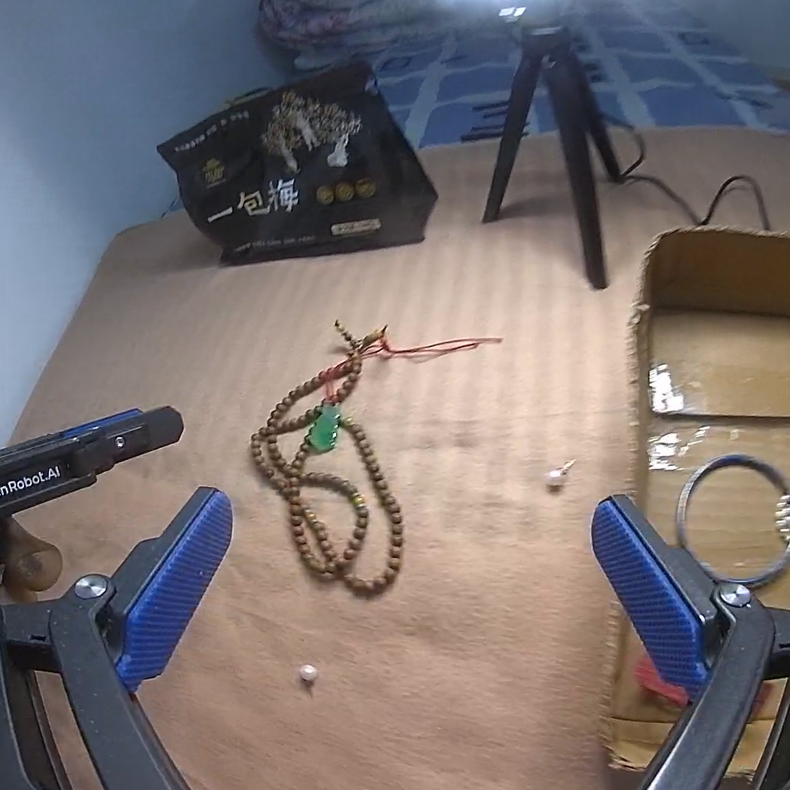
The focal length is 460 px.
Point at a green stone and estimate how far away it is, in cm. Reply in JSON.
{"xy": [320, 433], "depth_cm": 29.4}
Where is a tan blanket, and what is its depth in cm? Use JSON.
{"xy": [459, 692], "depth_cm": 18.2}
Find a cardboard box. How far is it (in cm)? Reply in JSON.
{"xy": [777, 348], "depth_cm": 22.0}
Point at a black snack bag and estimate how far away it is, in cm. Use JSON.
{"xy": [304, 168], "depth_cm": 37.3}
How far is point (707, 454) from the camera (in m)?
0.20
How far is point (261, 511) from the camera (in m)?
0.28
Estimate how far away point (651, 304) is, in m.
0.26
